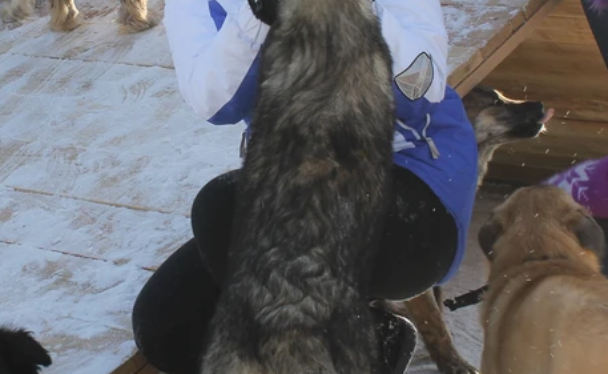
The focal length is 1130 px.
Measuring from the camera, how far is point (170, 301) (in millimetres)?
2832

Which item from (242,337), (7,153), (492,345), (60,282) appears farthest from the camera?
(7,153)

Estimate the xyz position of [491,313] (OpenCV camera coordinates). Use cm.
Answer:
(44, 30, 274)

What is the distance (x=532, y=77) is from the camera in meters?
5.25

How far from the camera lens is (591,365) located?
2328 mm

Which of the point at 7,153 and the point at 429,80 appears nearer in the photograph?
the point at 429,80

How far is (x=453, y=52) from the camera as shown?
3.82 metres

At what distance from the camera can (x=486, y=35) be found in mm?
3892

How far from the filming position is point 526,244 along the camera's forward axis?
9.11 feet

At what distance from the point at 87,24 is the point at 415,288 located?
2889 mm

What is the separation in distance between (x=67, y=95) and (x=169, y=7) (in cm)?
167

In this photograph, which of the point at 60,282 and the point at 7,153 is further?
the point at 7,153

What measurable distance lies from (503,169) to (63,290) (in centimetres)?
348

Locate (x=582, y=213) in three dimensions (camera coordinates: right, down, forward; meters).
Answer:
(0.67, 0.06, 2.83)

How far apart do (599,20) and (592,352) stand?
1.79 meters

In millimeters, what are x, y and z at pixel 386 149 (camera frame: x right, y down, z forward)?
(177, -81, 2470)

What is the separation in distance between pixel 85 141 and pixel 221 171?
2.12 ft

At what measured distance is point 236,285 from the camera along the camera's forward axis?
7.77 ft

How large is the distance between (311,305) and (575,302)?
574mm

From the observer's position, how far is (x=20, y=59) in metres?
4.82

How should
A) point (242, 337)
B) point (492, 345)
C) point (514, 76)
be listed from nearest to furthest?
point (242, 337) → point (492, 345) → point (514, 76)

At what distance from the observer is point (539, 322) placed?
2.50m

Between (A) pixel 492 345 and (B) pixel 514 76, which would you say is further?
(B) pixel 514 76
